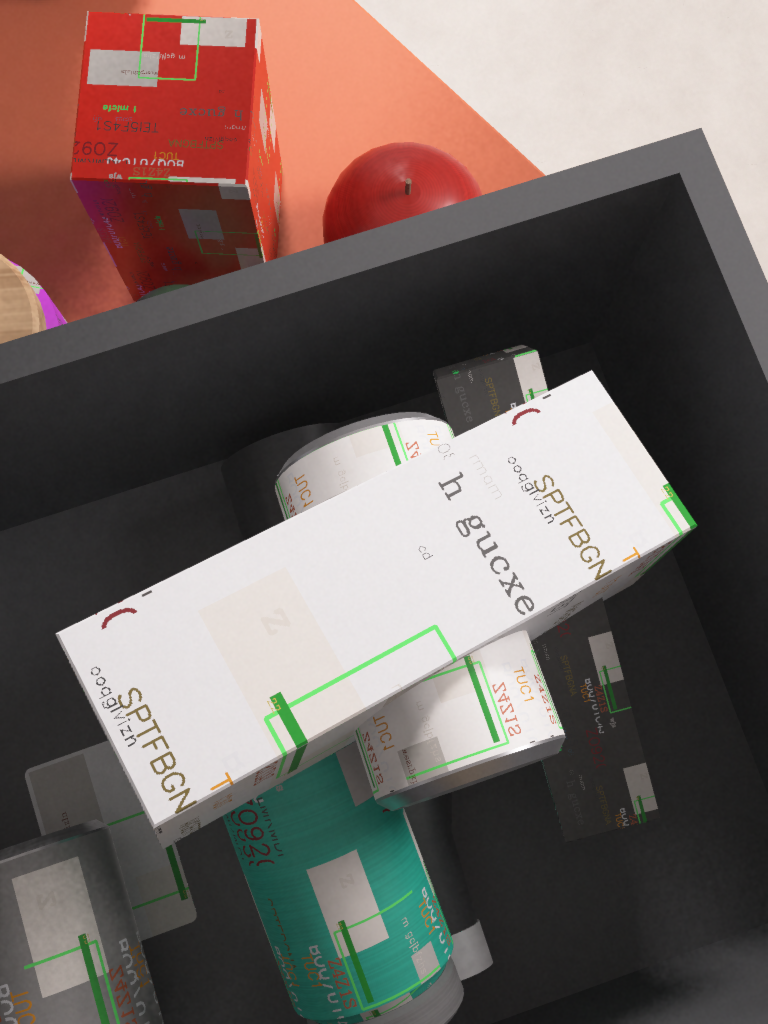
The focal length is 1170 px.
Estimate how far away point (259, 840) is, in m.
0.412
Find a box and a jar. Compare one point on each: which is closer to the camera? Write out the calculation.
Box: at (177, 146), depth ≈ 45.0 cm
Jar: at (346, 899), depth ≈ 40.8 cm
Depths: 40.8 < 45.0
Closer: jar
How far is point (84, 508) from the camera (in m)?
0.544
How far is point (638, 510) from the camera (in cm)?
38.6
